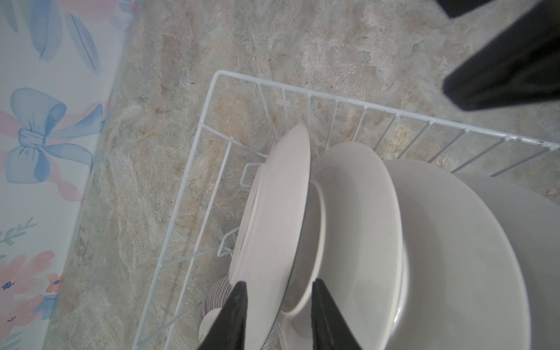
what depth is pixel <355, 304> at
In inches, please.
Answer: around 4.3 inches
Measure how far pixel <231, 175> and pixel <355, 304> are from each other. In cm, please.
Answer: around 24.8 centimetres
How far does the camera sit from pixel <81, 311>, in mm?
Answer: around 369 millimetres
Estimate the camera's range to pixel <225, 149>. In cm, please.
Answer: around 32.2 centimetres
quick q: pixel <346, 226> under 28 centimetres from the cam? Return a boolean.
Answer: true
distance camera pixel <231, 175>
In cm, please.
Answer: around 31.7 centimetres
